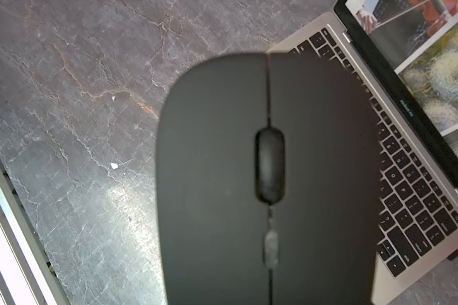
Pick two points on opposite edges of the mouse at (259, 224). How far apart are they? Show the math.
Real size ~ 5.4 cm
Edge pixels: (158, 227), (377, 221)
Size in pixels = sqrt((377 - 158)**2 + (227 - 221)**2) = 219 px
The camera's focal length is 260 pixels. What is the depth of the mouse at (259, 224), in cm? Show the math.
Distance = focal length * real size / size in pixels = 260 * 5.4 / 219 = 6.4 cm
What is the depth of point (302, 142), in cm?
6.0
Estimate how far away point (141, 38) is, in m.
0.338
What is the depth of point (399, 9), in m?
0.275
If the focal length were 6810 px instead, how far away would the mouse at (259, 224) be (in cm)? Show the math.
Distance = focal length * real size / size in pixels = 6810 * 5.4 / 219 = 167.9 cm
